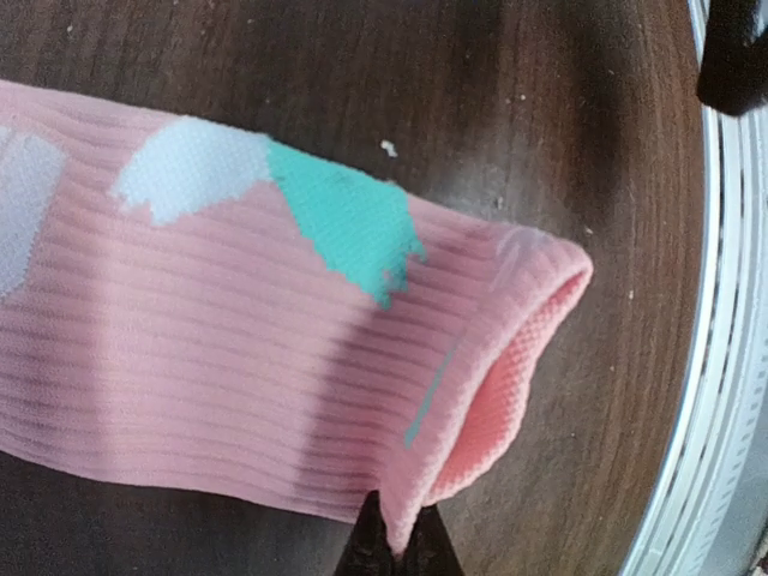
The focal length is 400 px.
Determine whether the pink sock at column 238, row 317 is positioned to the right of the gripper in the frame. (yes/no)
no

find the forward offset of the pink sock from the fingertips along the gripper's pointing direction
0.9 centimetres

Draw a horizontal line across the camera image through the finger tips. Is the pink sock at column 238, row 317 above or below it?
above

